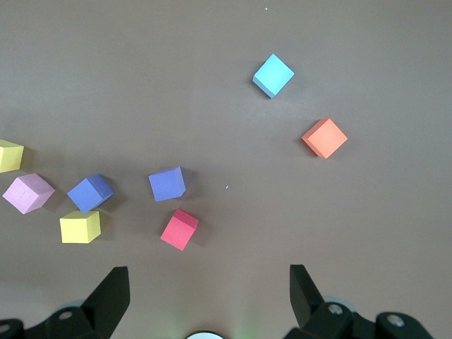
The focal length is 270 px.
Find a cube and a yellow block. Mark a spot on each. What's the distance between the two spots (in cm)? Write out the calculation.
Cube: at (29, 192), depth: about 60.9 cm
Yellow block: at (80, 227), depth: about 61.8 cm
Offset in the image plane: about 13.8 cm
Depth offset = 61.8 - 60.9 = 0.9 cm
Straight-line distance = sqrt(offset in the image plane^2 + depth offset^2) = sqrt(13.8^2 + 0.9^2) = 13.8 cm
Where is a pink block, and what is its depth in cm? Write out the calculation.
Pixel: (182, 225)
Edges: (171, 244), (188, 215)
Size in pixels = sqrt((188 - 171)^2 + (244 - 215)^2) = 34 px
True size: about 7.6 cm
Depth = focal length * true size / size in pixels = 270 * 7.6 / 34 = 60.4 cm
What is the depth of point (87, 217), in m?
0.625
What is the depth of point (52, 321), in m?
0.100
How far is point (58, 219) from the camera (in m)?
0.687
